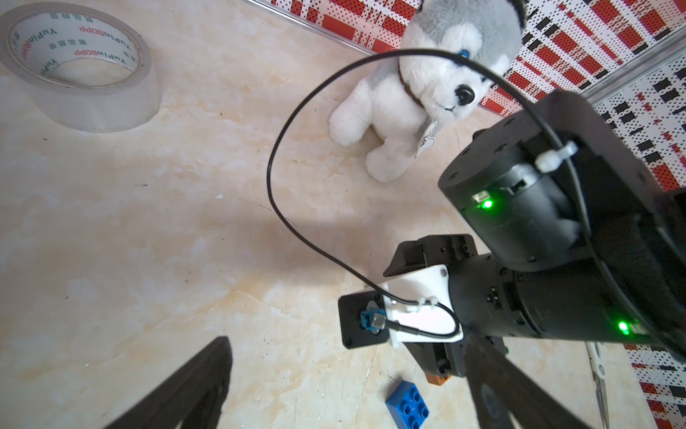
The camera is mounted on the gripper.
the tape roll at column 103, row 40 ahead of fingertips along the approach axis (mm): 219
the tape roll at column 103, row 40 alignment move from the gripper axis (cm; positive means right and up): [-23.8, 12.1]
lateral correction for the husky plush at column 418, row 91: right
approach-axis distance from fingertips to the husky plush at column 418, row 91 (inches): 8.9
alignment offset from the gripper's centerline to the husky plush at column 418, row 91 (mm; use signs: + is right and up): [77, 79]
